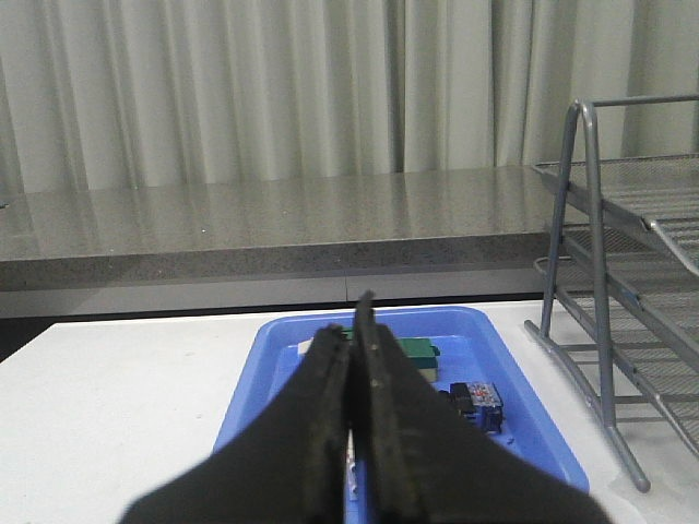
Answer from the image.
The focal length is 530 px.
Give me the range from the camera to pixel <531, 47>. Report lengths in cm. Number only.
130.6
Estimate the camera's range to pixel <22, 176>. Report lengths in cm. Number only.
135.3
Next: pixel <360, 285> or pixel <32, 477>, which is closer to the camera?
pixel <32, 477>
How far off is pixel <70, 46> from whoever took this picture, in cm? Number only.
127.6
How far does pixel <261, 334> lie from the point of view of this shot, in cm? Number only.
61.3
